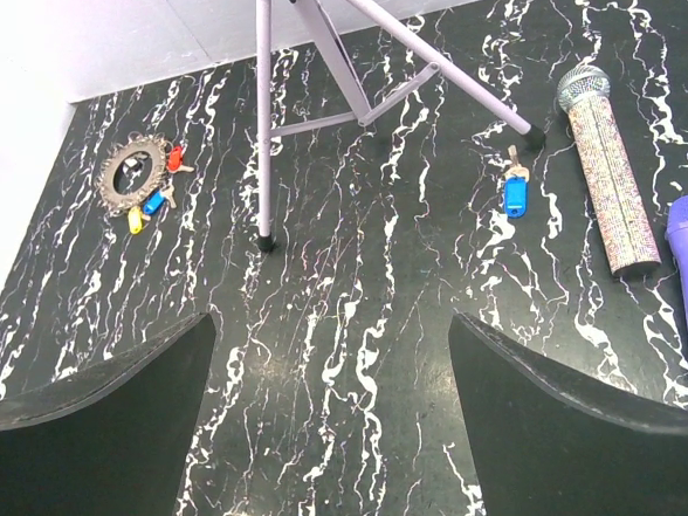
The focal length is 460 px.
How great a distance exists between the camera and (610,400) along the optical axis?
0.079 m

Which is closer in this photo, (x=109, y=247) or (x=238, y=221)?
(x=238, y=221)

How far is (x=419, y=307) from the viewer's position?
496 millimetres

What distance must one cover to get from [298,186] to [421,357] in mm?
290

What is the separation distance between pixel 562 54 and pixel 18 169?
956mm

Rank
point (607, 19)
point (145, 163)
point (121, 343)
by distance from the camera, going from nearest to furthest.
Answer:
point (607, 19) → point (121, 343) → point (145, 163)

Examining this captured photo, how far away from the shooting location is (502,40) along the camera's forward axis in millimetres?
597

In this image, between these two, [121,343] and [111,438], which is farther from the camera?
[121,343]

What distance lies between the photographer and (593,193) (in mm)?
448

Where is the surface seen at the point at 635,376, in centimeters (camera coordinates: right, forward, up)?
(25.3, 39.7, -10.2)

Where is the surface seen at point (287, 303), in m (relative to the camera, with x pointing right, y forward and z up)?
(-0.070, 0.562, -0.056)

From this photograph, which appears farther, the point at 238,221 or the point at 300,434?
the point at 238,221

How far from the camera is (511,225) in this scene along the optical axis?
0.494 meters

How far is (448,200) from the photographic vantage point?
53.4cm

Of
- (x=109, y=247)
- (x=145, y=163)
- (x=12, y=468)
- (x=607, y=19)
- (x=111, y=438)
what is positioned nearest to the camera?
(x=12, y=468)

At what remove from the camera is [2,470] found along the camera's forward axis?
5.5 centimetres

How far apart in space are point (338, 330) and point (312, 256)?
104 millimetres

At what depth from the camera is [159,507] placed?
0.341 feet

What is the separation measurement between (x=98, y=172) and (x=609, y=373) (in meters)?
0.844

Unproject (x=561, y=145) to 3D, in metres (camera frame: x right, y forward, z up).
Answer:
(0.239, 0.508, 0.124)

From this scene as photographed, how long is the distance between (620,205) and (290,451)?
1.336 ft

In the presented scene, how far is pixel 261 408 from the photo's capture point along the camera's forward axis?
0.520 m

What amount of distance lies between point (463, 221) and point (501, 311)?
0.111m
